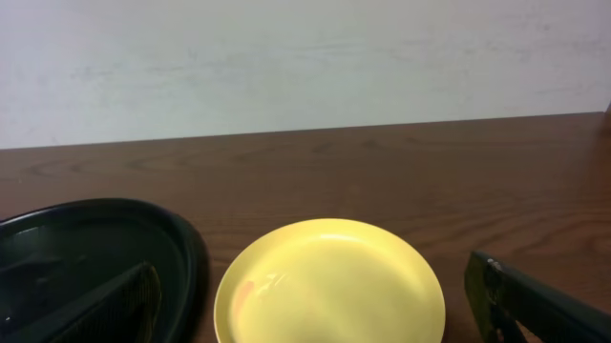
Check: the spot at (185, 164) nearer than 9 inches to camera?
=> no
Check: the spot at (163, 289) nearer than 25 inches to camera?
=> yes
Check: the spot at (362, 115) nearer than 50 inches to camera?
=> yes
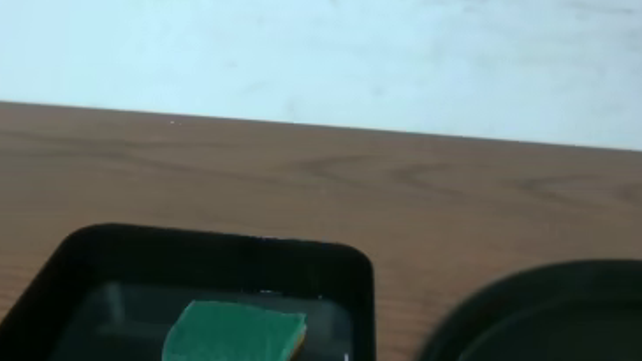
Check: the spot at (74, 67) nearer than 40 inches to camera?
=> yes
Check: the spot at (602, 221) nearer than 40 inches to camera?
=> yes
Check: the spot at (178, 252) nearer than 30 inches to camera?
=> yes
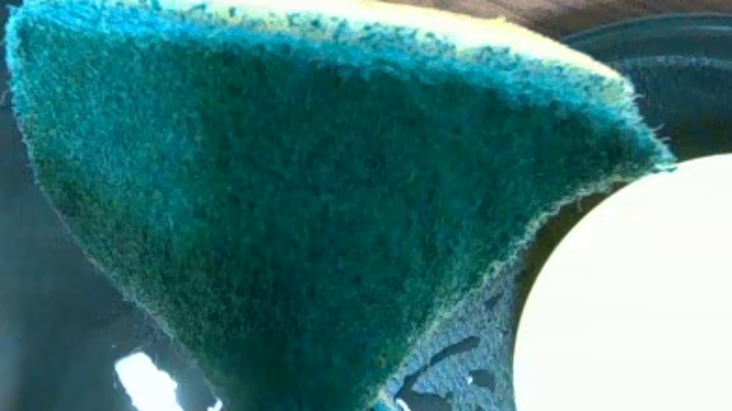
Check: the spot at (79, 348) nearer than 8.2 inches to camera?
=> no
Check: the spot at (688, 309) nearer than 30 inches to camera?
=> yes
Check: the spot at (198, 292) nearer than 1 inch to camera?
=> no
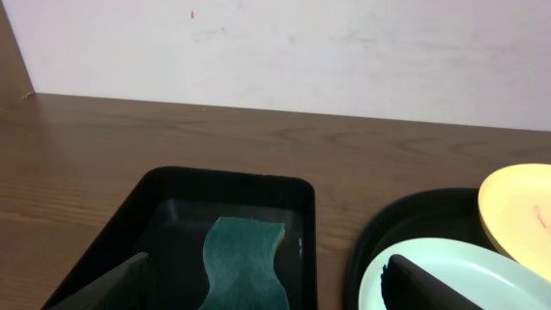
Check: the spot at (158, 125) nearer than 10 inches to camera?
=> no
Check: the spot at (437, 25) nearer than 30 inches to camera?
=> yes
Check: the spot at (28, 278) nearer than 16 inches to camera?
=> yes
